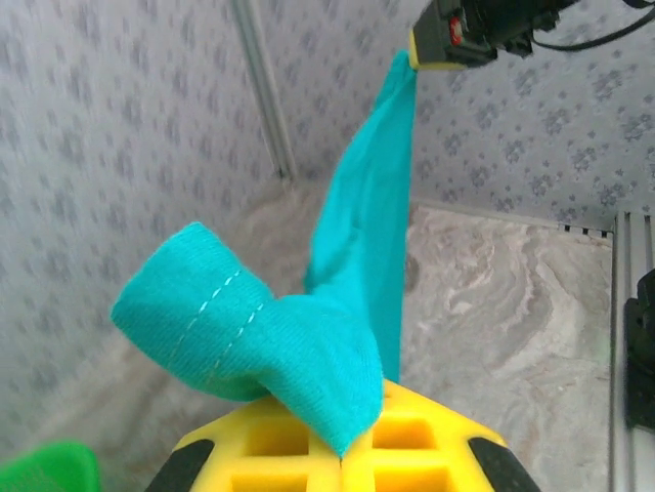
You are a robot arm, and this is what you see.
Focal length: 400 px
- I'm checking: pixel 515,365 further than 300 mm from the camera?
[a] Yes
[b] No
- a
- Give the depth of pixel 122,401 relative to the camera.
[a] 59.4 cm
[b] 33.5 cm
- a
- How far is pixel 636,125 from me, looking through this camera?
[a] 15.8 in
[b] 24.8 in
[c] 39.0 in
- b
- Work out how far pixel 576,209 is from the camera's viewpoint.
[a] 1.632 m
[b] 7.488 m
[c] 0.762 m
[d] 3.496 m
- c
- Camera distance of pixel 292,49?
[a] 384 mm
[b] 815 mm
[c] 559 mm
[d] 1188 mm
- b
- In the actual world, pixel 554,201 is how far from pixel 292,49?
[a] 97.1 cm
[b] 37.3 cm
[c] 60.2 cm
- c
